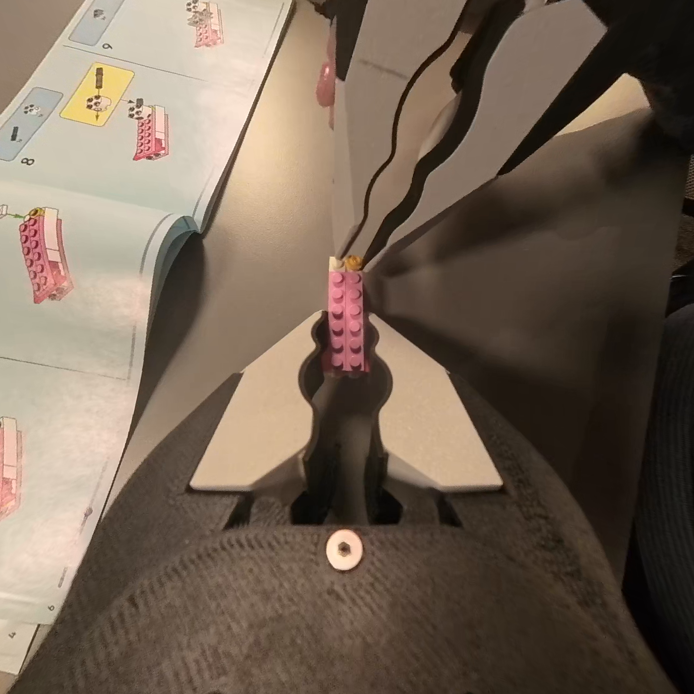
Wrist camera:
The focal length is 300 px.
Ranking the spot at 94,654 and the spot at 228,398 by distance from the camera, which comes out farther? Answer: The spot at 228,398 is further.
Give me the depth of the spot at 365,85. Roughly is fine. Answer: The depth is 9 centimetres.
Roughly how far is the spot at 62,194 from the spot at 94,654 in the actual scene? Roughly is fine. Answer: Best guess: 18 centimetres.
